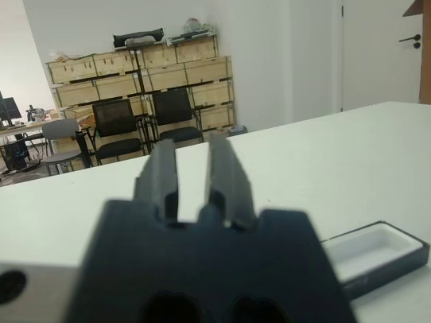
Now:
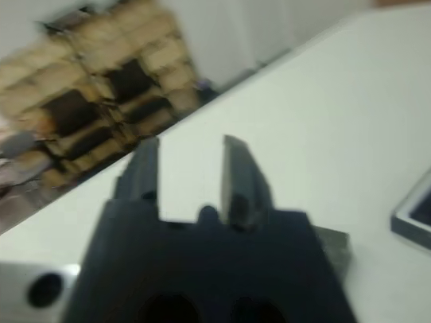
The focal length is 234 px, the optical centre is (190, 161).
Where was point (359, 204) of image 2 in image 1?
hidden
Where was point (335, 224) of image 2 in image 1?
hidden
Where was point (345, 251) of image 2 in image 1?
hidden
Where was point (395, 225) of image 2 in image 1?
hidden
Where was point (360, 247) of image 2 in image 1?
hidden
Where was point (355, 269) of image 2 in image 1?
hidden
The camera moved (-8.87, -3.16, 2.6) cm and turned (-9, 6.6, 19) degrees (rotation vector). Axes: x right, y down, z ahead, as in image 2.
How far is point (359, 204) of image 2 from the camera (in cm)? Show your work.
In image 1: hidden, so can't triangulate
Estimated depth ≈ 25.0 cm
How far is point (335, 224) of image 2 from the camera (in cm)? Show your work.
In image 1: hidden, so can't triangulate
Estimated depth ≈ 24.4 cm
